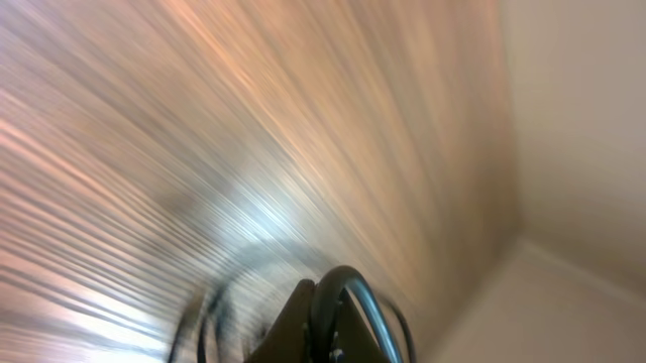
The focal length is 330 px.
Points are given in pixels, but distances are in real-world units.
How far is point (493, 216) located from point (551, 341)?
0.346 m

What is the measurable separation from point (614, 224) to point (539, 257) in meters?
0.294

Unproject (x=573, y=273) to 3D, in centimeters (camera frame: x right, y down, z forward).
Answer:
(65.7, 24.0, 85.1)

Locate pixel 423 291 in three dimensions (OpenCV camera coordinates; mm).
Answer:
(211, 232, 692)

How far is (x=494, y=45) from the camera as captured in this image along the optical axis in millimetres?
522

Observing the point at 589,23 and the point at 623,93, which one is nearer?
the point at 589,23

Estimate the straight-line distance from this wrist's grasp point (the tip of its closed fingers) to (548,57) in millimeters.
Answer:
555

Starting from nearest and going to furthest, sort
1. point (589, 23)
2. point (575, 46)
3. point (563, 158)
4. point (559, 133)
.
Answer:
point (589, 23) → point (575, 46) → point (559, 133) → point (563, 158)

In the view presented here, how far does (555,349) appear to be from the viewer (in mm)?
784

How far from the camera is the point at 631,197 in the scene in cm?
56.9

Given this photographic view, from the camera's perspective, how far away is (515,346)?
0.824 metres

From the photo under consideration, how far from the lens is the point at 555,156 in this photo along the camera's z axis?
61.8cm

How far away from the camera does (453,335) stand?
0.895 metres

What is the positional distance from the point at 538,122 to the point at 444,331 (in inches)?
23.02

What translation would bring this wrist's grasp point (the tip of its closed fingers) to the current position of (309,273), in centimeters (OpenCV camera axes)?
(-1.8, 9.1, 35.1)

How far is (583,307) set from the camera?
80.6cm

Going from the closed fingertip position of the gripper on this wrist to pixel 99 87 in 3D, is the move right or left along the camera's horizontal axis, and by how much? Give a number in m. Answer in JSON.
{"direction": "left", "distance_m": 0.156}

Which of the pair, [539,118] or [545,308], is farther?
[545,308]

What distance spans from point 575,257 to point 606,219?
0.218 meters

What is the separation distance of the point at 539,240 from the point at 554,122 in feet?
1.457

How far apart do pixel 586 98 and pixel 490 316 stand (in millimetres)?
639

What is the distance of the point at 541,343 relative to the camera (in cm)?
80.2

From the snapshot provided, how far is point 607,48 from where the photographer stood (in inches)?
16.42

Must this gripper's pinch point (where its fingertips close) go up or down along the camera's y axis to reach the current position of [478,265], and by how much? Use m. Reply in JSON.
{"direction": "down", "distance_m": 0.182}

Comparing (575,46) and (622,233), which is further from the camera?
(622,233)

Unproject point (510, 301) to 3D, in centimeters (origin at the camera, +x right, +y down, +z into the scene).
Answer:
(50.9, 32.6, 88.5)

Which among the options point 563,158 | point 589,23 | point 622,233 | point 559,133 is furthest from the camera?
point 622,233
